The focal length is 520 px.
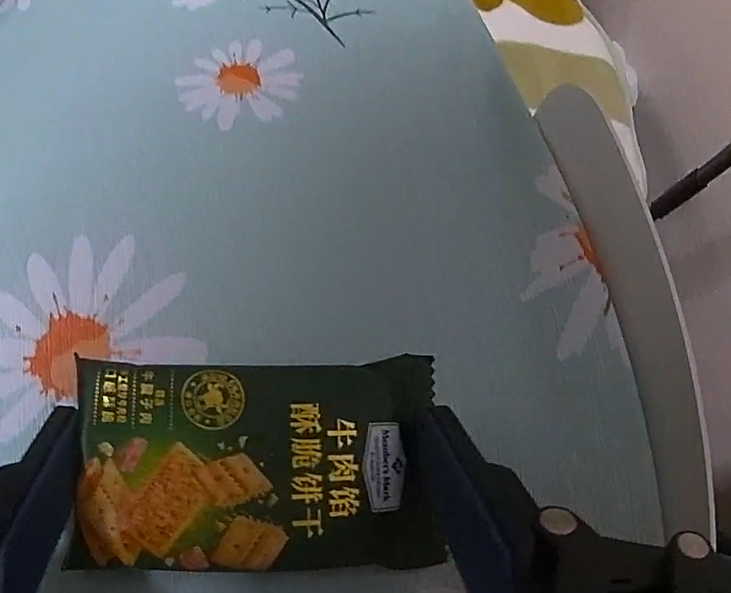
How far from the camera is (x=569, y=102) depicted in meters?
0.131

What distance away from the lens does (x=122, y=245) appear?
4.81 inches

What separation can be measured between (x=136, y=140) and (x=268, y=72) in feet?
0.156

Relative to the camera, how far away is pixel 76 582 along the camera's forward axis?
0.292 ft

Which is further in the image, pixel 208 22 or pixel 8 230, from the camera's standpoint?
pixel 208 22

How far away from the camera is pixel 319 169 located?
0.140 metres

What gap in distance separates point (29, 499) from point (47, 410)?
3.9 centimetres

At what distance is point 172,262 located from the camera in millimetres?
123

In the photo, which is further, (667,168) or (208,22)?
(667,168)

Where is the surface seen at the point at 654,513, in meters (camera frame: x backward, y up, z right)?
(-0.108, -0.053, 0.076)

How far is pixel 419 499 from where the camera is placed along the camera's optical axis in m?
0.107

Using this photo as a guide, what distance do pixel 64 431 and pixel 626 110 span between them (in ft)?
1.813

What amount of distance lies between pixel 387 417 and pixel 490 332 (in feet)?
0.116

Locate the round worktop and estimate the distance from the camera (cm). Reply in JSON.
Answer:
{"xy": [163, 180], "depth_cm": 13.1}

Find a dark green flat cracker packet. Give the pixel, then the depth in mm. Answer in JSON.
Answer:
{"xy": [247, 467], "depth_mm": 98}

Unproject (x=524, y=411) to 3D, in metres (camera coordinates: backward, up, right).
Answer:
(-0.118, -0.027, 0.039)

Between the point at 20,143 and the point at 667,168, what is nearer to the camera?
the point at 20,143

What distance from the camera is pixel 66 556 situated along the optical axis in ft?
0.292

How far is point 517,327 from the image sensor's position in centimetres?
12.7
